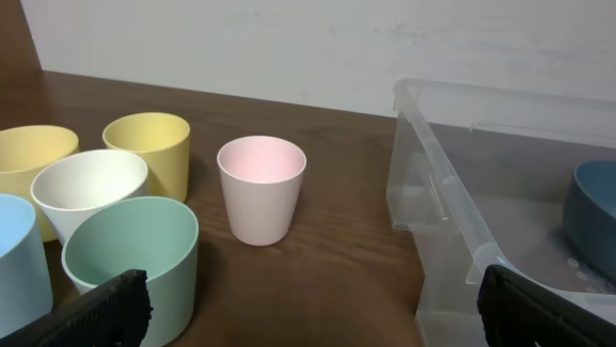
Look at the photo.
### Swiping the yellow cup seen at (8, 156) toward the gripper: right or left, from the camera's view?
right

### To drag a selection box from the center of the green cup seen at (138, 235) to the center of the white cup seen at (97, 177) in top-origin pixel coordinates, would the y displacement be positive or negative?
negative

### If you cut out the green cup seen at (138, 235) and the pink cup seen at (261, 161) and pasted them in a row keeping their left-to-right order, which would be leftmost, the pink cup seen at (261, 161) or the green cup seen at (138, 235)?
the green cup

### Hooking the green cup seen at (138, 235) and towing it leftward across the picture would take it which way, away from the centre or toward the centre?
away from the centre

